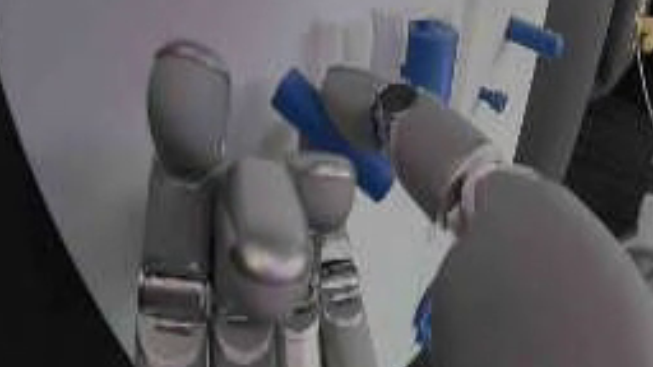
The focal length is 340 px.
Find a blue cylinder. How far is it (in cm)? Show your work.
Location: (429, 44)
Opposite edges: (406, 55), (452, 63)
Size in pixels = sqrt((452 - 406)^2 + (63 - 55)^2) = 47 px
Actual size ≈ 2.1 cm
Distance = focal length * actual size / size in pixels = 340 * 2.1 / 47 = 15.2 cm
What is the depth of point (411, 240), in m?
0.264
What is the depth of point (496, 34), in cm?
23.2
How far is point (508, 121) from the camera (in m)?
0.319
